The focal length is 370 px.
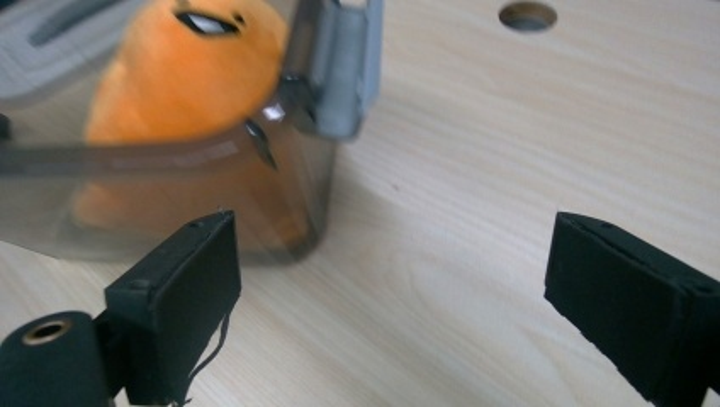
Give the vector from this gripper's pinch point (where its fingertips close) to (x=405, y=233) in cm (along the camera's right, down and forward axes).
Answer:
(2.0, 1.2, 11.9)

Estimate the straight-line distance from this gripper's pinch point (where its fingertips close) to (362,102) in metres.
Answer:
0.053

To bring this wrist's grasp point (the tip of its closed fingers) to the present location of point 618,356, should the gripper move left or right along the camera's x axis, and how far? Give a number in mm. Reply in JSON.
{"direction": "right", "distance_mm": 43}

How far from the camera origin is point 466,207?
236mm

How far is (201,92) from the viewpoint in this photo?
0.530 ft

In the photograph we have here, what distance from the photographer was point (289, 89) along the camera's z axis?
12.2 cm

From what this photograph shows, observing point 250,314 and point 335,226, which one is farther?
point 335,226

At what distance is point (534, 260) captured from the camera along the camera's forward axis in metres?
0.213

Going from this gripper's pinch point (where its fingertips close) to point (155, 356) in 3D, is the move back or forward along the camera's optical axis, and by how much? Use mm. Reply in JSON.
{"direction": "back", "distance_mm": 52}

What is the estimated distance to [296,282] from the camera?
223mm

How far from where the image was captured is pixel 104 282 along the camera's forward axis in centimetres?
23.8

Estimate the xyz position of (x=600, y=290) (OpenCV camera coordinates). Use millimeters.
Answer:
(51, 19, 77)

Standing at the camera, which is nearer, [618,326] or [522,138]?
[618,326]

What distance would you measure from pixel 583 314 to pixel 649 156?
0.719ft

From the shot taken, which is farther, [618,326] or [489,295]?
[489,295]

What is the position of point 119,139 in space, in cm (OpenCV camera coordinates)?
(-10.5, -2.8, 16.1)

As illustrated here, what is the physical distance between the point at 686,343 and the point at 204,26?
0.193 m

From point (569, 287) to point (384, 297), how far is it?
13.5 centimetres

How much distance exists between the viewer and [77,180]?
0.413 ft

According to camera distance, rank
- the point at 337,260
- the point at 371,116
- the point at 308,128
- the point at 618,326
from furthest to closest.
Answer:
the point at 371,116 → the point at 337,260 → the point at 308,128 → the point at 618,326

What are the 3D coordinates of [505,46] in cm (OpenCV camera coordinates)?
(12.4, -13.4, 31.4)

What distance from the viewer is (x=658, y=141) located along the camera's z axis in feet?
0.809

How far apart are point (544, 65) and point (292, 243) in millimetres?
246

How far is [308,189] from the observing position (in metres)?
0.185

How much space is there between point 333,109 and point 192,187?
62mm

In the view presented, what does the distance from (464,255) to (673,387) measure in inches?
6.15

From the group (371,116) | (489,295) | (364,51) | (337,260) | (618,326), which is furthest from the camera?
(371,116)
